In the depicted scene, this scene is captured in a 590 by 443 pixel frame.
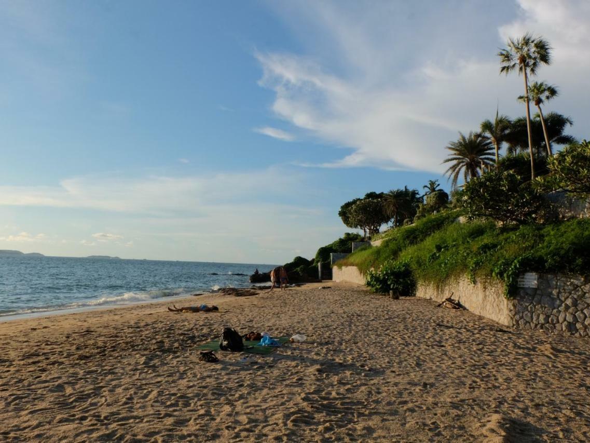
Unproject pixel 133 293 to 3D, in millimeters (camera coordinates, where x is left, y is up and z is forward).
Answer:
(12813, -5746, 33304)

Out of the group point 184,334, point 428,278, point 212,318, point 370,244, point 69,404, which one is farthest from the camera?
point 370,244

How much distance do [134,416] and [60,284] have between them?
43.7m

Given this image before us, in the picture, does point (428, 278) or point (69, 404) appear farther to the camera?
point (428, 278)

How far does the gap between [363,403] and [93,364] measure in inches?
201

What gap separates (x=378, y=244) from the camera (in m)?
35.2

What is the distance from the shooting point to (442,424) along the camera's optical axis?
513 cm

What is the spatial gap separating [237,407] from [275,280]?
27546 millimetres

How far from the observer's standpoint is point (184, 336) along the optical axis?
10422mm

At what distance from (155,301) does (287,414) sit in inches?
887

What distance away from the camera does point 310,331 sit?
1101cm

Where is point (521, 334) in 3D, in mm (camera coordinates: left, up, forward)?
(-5814, -2908, 10454)

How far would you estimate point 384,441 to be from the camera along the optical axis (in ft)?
15.2

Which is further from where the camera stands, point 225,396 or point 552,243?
point 552,243

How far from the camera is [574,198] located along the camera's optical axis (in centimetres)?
1535

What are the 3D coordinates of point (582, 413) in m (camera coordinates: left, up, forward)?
(-3.98, -2.64, 5.59)

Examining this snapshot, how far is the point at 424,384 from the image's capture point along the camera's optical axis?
6.60 metres

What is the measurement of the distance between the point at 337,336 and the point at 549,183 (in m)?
11.5

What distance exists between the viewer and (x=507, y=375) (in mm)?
7141

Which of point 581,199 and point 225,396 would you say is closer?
point 225,396

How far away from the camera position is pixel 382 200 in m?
57.7

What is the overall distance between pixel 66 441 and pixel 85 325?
9462mm

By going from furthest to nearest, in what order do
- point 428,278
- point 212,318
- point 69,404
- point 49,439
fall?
point 428,278, point 212,318, point 69,404, point 49,439
